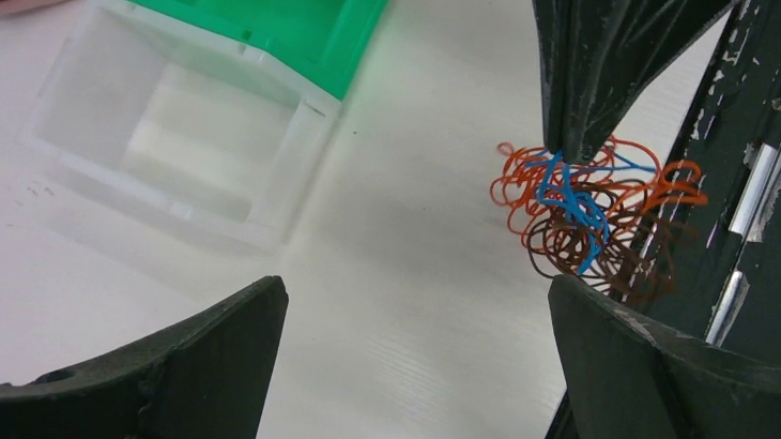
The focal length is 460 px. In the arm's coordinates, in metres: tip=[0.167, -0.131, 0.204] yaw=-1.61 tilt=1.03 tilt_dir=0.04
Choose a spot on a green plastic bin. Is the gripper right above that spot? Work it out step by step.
Green plastic bin: at (300, 13)
Going straight down, the gripper lands at: (456, 289)
Offset right in the image ≈ -0.125 m
Offset up in the image ≈ 0.228 m
Image right, in the arm's axes = (cos(yaw), sin(yaw)) = (cos(-1.61), sin(-1.61)) = (-0.039, -0.999)
Image up, in the arm's axes = (-sin(yaw), cos(yaw)) = (0.999, -0.039)
Move = offset right × image right + offset up × image up = -0.125 × (-0.039, -0.999) + 0.228 × (0.999, -0.039) = (0.233, 0.116) m
New position = tip + move = (0.167, -0.131) + (0.233, 0.116) = (0.400, -0.015) m
Length of the move = √(0.233² + 0.116²) = 0.260 m
Lined up (within 0.02 m)? 0.260 ≥ 0.02, so no
